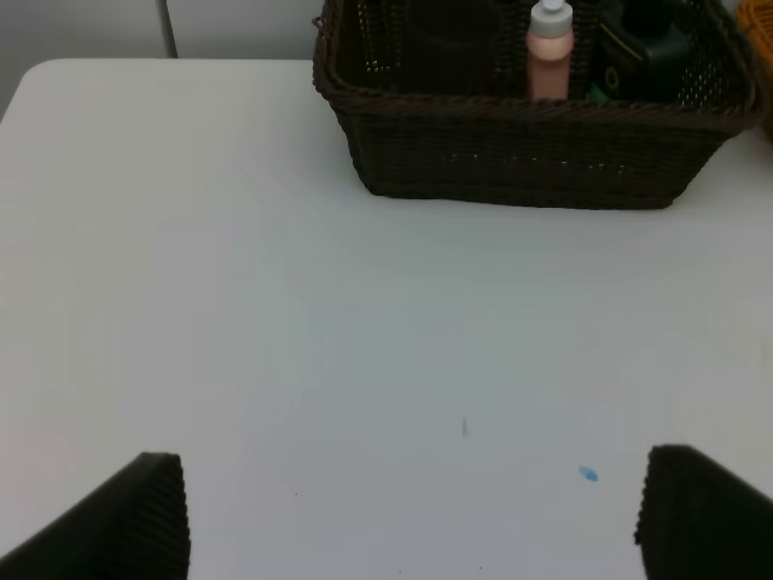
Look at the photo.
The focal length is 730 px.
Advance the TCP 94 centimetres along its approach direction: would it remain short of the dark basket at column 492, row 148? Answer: no
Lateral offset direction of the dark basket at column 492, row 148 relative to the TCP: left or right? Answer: right
